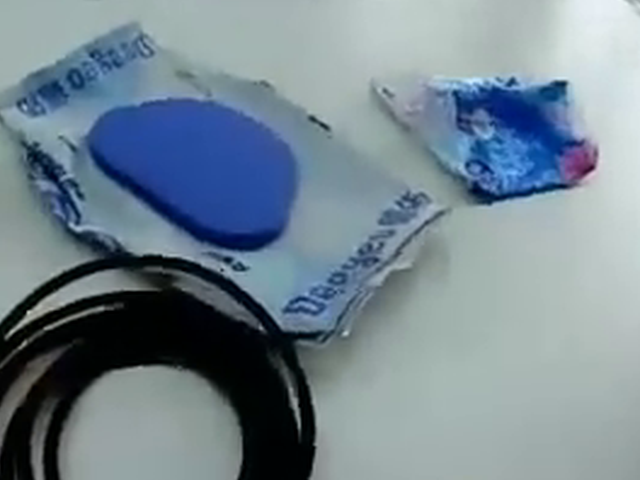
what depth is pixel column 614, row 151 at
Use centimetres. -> 34.8
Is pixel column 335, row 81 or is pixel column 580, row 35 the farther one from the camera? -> pixel column 580, row 35
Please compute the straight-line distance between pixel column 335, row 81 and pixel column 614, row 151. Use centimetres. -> 22.5
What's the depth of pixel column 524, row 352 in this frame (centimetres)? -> 19.6
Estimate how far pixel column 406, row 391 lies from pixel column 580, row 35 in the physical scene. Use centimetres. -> 60.6
